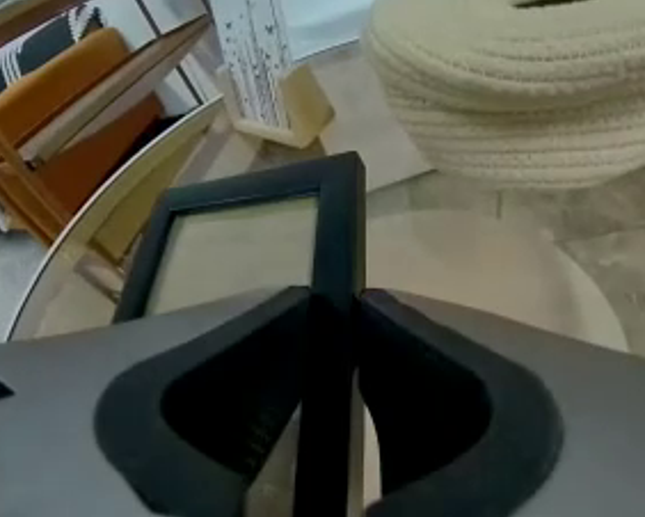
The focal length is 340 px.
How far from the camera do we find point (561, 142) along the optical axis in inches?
5.58

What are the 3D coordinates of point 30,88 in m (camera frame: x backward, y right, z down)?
(-0.754, -0.869, -0.413)

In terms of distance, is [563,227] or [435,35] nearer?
[435,35]

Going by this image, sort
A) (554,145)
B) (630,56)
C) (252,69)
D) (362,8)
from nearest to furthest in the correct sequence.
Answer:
(630,56)
(554,145)
(252,69)
(362,8)

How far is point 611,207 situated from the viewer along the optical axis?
567 millimetres

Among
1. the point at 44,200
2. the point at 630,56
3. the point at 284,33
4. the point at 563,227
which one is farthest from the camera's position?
the point at 563,227

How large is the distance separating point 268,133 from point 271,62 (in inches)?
2.57

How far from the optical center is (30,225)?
2.299ft

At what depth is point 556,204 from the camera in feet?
2.019

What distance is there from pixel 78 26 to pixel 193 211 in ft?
4.355

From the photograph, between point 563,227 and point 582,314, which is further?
point 563,227

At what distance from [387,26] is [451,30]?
3.3cm

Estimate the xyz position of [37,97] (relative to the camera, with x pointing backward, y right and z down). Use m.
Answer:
(-0.777, -0.854, -0.394)

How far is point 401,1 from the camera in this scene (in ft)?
0.471

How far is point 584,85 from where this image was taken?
0.335ft

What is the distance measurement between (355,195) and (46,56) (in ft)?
5.211

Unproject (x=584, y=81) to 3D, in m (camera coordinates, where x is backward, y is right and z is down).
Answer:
(-0.100, 0.103, -0.060)

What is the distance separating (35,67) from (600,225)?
76.73 inches

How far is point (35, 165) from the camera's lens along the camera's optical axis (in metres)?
0.450

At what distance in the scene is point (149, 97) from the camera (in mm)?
1143

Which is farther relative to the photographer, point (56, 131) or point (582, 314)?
point (56, 131)

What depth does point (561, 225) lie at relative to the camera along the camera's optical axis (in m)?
0.595
